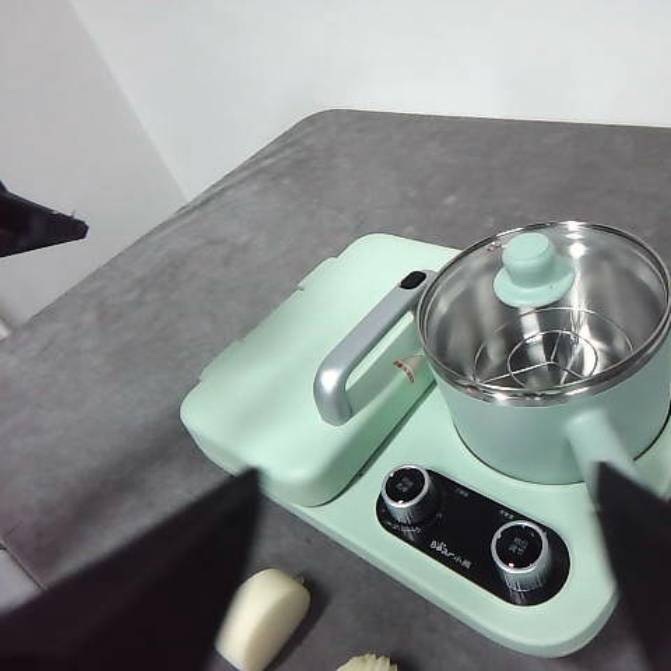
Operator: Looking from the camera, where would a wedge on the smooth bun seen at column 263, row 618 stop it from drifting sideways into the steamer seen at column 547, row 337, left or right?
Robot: Right.
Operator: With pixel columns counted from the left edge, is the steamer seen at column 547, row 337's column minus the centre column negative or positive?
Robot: Positive.
